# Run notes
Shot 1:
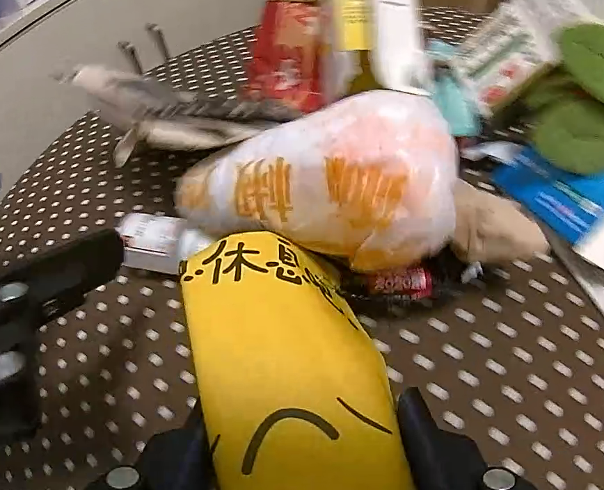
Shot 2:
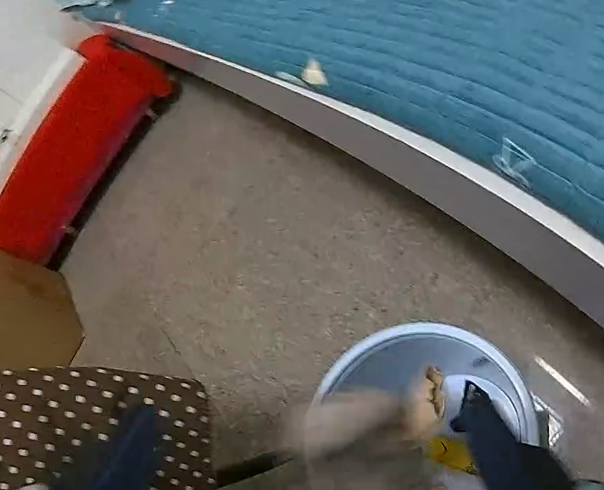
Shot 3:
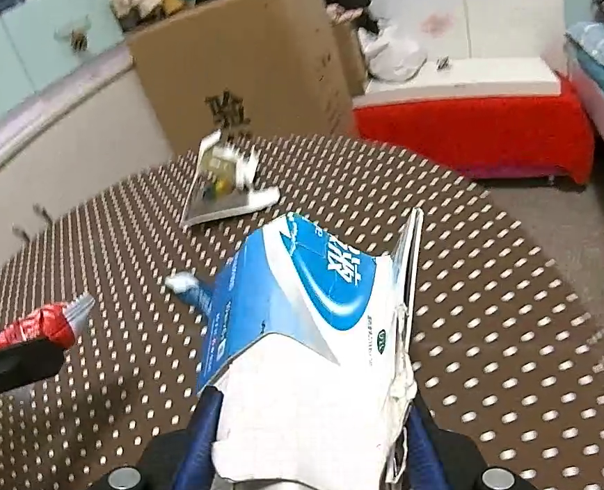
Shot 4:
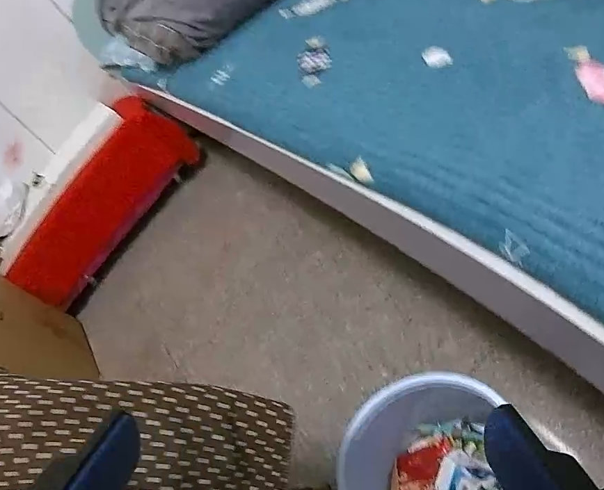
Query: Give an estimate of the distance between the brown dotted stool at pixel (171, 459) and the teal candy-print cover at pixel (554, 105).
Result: 0.540 m.
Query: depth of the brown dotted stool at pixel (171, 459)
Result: 0.259 m.
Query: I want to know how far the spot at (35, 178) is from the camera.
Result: 1.422 m.
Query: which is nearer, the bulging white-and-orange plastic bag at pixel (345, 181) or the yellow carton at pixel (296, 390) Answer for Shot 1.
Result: The yellow carton.
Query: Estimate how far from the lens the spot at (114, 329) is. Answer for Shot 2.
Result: 1.114 m.
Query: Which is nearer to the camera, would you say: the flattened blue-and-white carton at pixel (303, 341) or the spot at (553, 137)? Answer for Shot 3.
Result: The flattened blue-and-white carton at pixel (303, 341).
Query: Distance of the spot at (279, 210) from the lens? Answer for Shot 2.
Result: 0.945 m.
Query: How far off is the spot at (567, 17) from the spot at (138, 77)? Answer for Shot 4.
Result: 1.217 m.
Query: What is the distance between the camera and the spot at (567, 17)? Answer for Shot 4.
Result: 0.511 m.
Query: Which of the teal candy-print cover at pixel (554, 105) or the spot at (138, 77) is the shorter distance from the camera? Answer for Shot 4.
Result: The teal candy-print cover at pixel (554, 105).
